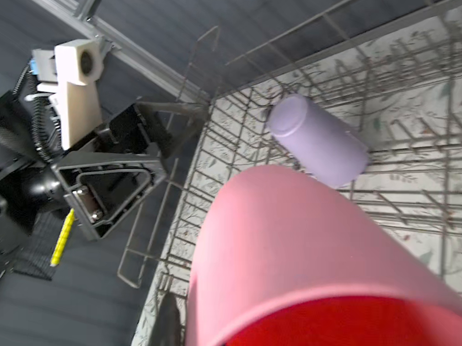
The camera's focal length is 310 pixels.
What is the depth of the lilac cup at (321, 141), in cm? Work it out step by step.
True size ~ 14.4 cm
Edge pixels: (281, 100), (356, 177)
Size in the image = sqrt((356 - 281)**2 + (177 - 100)**2) = 107 px
Distance from the camera = focal length * true size / size in the image = 310 * 14.4 / 107 = 41.7 cm
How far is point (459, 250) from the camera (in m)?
0.337
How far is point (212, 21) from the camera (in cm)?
73.5
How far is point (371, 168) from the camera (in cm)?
46.1
